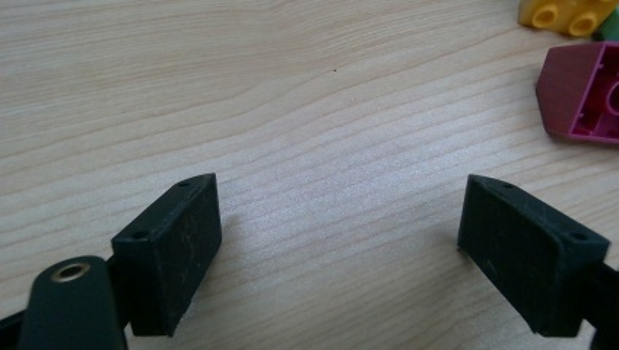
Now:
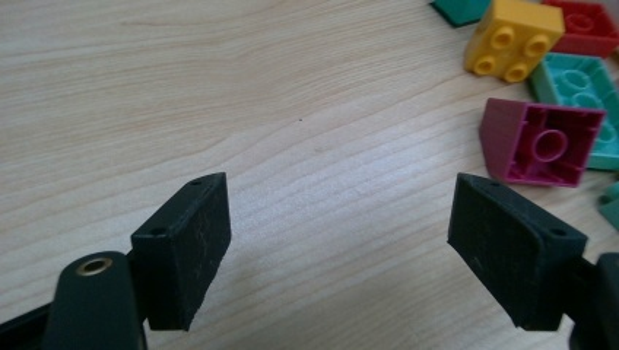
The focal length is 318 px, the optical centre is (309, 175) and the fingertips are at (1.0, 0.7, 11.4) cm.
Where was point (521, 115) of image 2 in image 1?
[596, 57]
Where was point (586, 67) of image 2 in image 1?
out of view
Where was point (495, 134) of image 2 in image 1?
[558, 87]
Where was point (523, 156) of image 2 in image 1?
[591, 112]
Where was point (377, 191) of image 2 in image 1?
[417, 145]
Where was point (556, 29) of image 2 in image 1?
out of view
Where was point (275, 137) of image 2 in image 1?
[306, 87]
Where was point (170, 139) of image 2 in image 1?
[197, 85]
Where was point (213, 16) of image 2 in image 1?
out of view
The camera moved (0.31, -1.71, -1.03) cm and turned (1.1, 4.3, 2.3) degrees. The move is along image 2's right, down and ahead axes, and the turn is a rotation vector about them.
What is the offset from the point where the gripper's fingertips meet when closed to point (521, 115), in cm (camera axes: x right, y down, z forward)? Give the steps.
Same point in image 1: (596, 57)
Lens distortion: small
Corrected for the turn = (596, 57) rotated by (-1.1, -4.3, -2.3) degrees = (549, 61)
Shift in y = 61 - 115 = -54 px
Pixels from centre = 61 - 175 = -114 px
Depth = (focal length · move down - pixels from centre · move ahead) / shift = (318 · (-1.71) - (-114) · (-1.03)) / (-54) = (-543.78 - 117.42) / (-54) = -661.2 / (-54) = 12.2 cm
Right of the camera = (x - centre x) · depth / focal length = (521 - 309) · 12.2 / 318 = 8.1 cm
Down from the camera = (y - centre y) · depth / focal length = (115 - 175) · 12.2 / 318 = -2.3 cm
From the fingertips = (right, down, depth) - fingertips = (8.1, -2.3, 12.2) - (1.0, 0.7, 11.4) = (7.1, -3.0, 0.8) cm
Between the fingers? no
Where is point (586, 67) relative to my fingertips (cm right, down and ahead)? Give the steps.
Same point in image 1: out of view, so can't triangulate
Depth ≈ 16.4 cm
Right of the camera = (x - centre x) · depth / focal length = (586 - 309) · 16.4 / 318 = 14.3 cm
Down from the camera = (y - centre y) · depth / focal length = (67 - 175) · 16.4 / 318 = -5.6 cm
From the fingertips = (right, down, depth) - fingertips = (14.3, -5.6, 16.4) - (1.0, 0.7, 11.4) = (13.3, -6.3, 5.0) cm
Between the fingers? no
